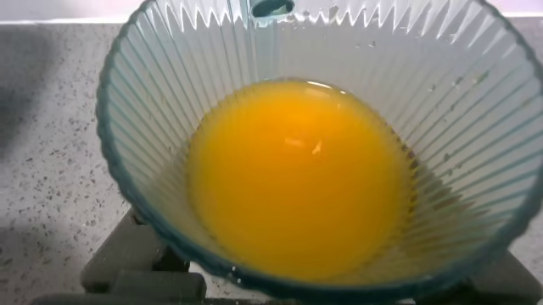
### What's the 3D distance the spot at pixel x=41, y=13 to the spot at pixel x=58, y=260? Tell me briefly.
Just about 0.274m.

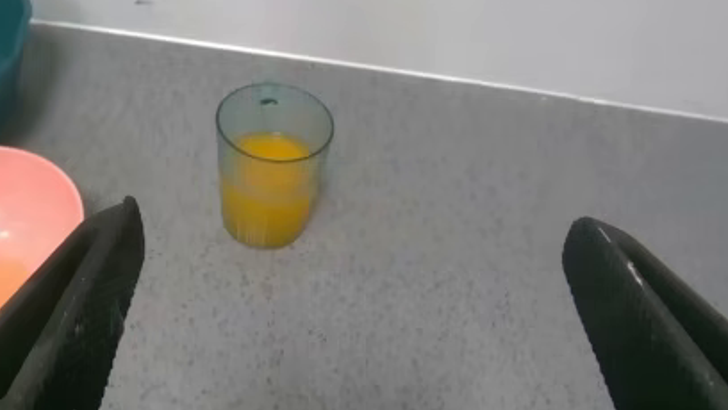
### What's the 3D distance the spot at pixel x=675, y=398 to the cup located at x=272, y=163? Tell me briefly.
Just about 0.322m.

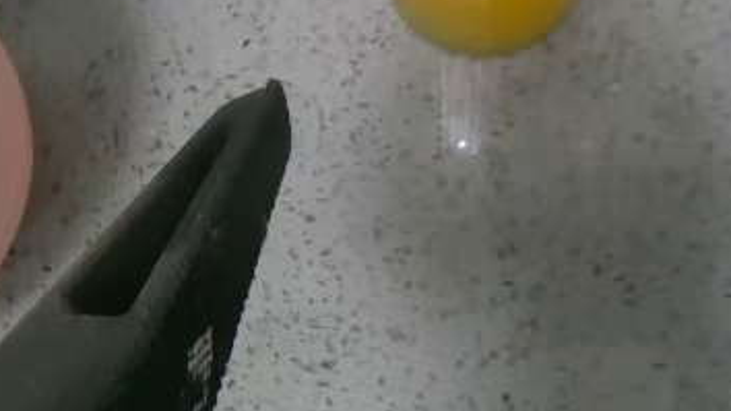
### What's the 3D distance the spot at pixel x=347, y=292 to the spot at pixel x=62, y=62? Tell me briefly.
Just about 0.130m.

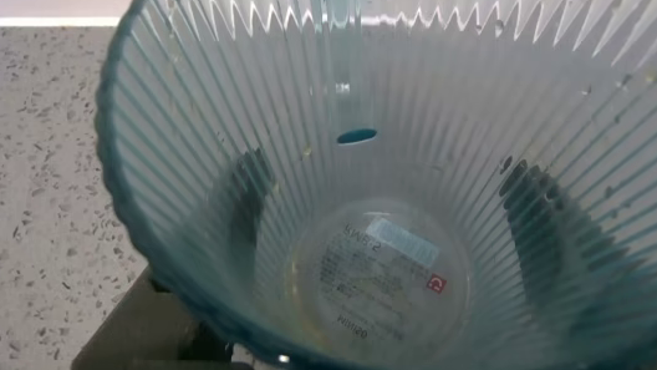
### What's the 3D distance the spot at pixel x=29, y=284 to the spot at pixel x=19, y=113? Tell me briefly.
Just about 0.093m.

